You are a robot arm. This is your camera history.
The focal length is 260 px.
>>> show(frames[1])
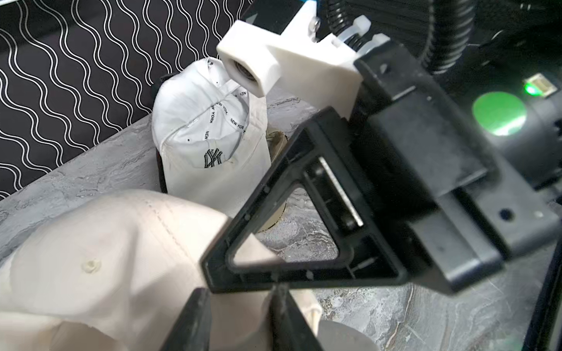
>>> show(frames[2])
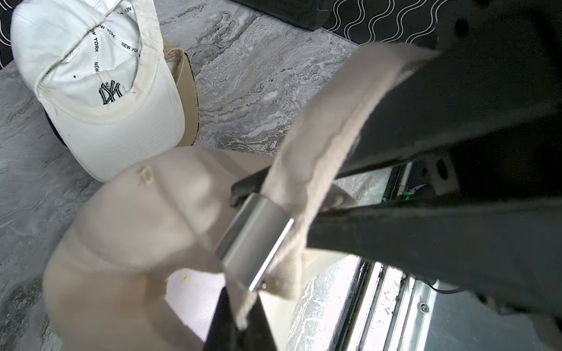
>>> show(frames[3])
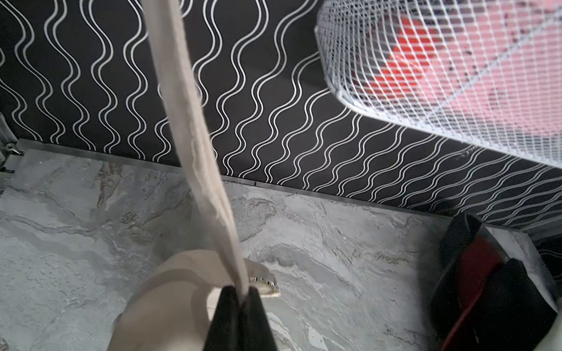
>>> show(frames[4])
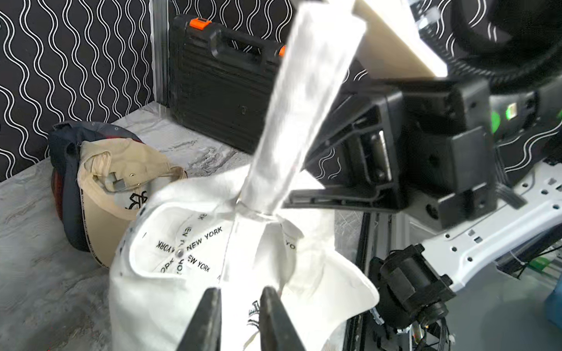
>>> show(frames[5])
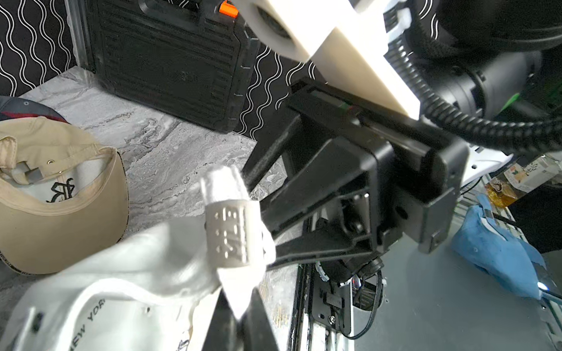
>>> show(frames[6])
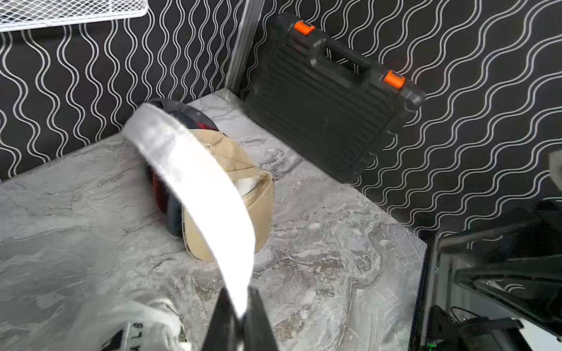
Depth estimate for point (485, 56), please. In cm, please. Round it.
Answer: 54
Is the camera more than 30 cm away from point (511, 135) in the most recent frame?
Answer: yes
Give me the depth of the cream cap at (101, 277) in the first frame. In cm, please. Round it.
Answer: 12
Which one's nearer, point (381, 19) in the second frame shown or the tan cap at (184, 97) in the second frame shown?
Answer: tan cap at (184, 97) in the second frame shown
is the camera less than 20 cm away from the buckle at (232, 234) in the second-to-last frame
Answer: yes
